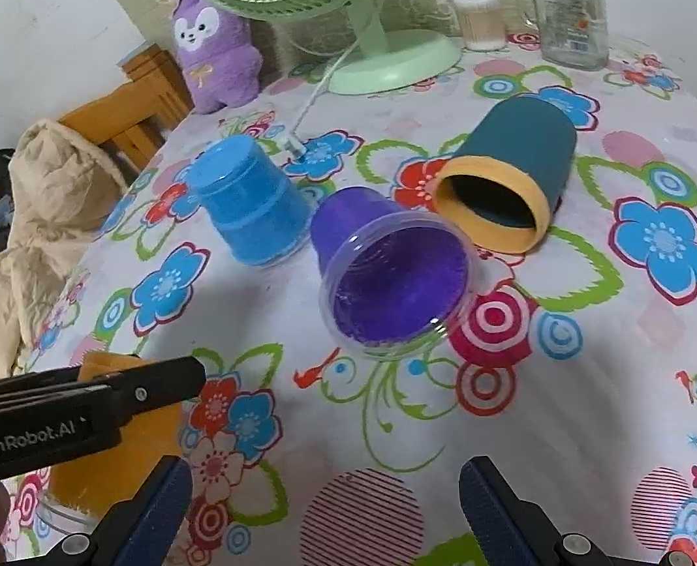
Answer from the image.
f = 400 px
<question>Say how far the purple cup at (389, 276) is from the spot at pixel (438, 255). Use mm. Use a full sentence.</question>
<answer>The spot at pixel (438, 255) lies at a distance from the purple cup at (389, 276) of about 35 mm.</answer>
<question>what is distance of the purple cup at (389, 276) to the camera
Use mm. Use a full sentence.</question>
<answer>The purple cup at (389, 276) lies at roughly 230 mm from the camera.</answer>
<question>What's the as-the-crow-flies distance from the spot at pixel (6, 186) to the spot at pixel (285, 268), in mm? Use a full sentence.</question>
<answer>Measured point to point, the spot at pixel (6, 186) and the spot at pixel (285, 268) are 995 mm apart.</answer>
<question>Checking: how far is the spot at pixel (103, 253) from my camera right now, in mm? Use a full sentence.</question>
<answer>The spot at pixel (103, 253) sits 418 mm from the camera.</answer>
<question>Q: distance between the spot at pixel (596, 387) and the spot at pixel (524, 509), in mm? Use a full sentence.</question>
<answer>Measured in 3D, the distance from the spot at pixel (596, 387) to the spot at pixel (524, 509) is 111 mm.</answer>
